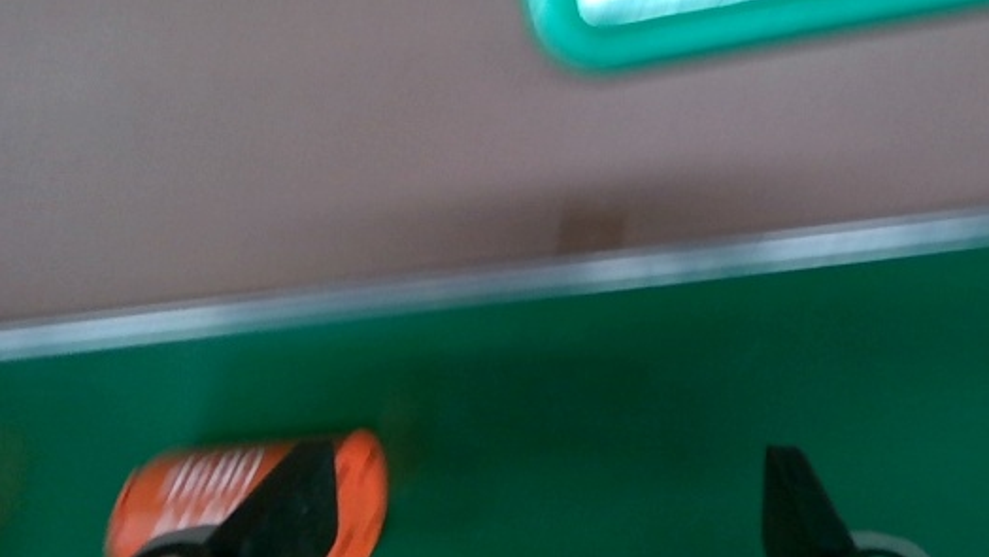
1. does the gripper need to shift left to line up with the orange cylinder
yes
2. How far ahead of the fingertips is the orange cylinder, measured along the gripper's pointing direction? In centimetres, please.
8.4
